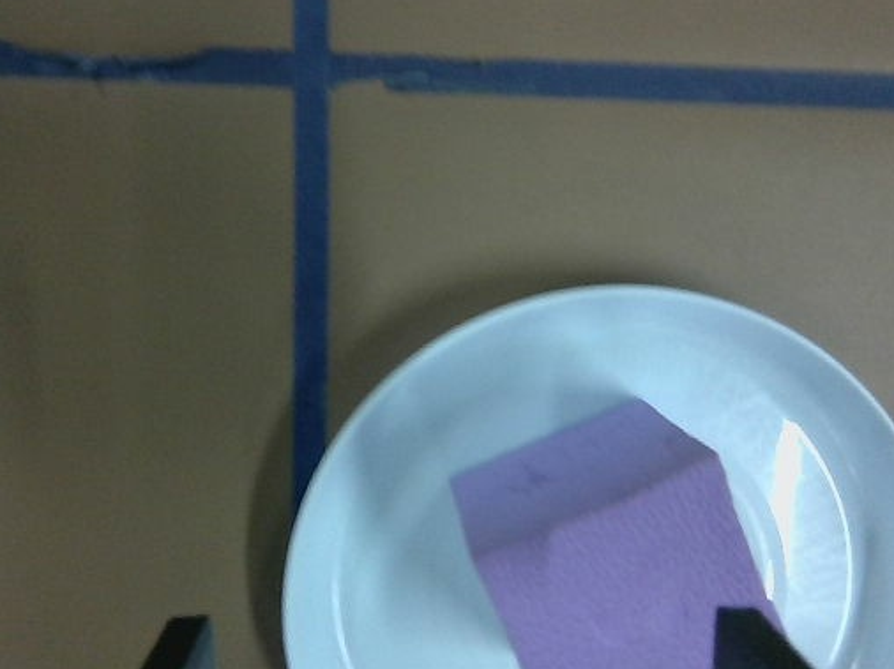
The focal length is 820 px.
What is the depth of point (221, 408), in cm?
24.4
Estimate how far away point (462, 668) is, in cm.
25.2
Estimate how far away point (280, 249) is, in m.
0.24
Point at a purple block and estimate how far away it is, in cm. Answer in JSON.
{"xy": [608, 544], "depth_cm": 19.4}
